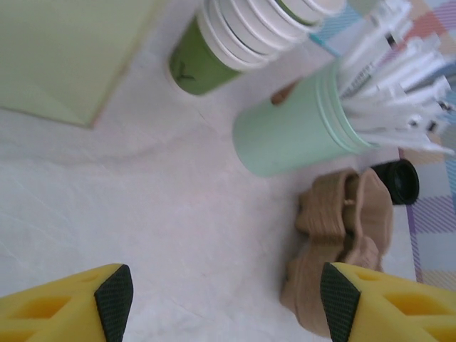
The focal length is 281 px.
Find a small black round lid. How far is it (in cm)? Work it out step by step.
Location: (398, 181)
Opposite edges: (389, 161), (414, 202)
Size in pixels = √((414 - 389)² + (202 - 161)²) = 48 px
Actual size ≈ 9.5 cm
Depth = focal length · actual size / size in pixels = 281 · 9.5 / 48 = 55.6 cm
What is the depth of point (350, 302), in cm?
7.3
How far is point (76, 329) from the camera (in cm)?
6.1
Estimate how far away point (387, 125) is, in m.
0.237
